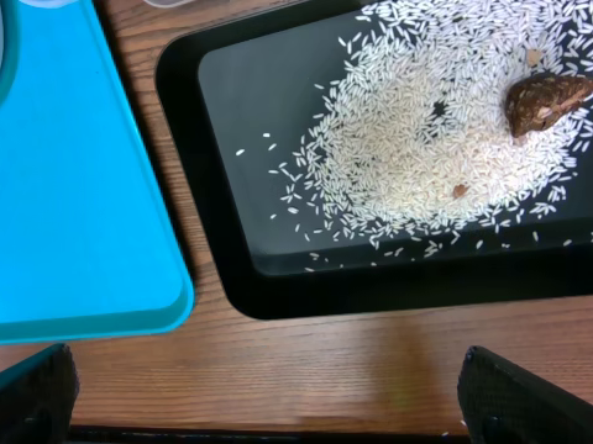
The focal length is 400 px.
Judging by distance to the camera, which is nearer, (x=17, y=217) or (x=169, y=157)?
(x=169, y=157)

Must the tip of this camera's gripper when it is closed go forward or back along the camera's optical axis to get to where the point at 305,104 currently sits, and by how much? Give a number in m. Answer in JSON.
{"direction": "forward", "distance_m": 0.154}

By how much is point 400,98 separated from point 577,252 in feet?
0.501

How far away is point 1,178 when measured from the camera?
0.986 ft

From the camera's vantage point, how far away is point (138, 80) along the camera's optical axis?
0.840 ft

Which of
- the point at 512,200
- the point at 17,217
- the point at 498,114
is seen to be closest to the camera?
the point at 498,114

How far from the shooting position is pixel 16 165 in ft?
0.965

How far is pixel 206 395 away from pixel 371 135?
28.6 centimetres

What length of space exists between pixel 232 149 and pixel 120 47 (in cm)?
9.7

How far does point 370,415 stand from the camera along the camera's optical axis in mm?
360

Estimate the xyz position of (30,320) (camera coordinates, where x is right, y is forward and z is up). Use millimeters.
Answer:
(-256, 365, -95)

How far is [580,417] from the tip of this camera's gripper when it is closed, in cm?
5.9

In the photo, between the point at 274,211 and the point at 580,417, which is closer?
the point at 580,417

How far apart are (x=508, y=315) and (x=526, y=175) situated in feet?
0.347

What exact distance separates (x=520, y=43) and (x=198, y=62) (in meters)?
0.182

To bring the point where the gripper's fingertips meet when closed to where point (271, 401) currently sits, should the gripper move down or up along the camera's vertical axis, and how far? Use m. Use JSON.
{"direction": "down", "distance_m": 0.132}

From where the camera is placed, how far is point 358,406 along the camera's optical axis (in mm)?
357

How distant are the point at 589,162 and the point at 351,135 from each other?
138 millimetres

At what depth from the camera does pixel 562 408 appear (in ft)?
0.221

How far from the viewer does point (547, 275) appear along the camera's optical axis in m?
0.262

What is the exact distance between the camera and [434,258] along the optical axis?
0.934 ft

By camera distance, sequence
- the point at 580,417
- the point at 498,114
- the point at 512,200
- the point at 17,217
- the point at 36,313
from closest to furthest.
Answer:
the point at 580,417
the point at 498,114
the point at 512,200
the point at 17,217
the point at 36,313

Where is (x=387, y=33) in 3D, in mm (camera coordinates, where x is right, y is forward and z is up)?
(50, 227, 105)

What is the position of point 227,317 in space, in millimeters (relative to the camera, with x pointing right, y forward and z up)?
(-58, 332, -80)

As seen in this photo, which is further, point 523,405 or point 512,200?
point 512,200

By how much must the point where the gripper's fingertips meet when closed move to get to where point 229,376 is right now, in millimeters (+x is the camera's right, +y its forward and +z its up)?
(-55, 268, -107)

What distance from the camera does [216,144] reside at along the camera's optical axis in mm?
266
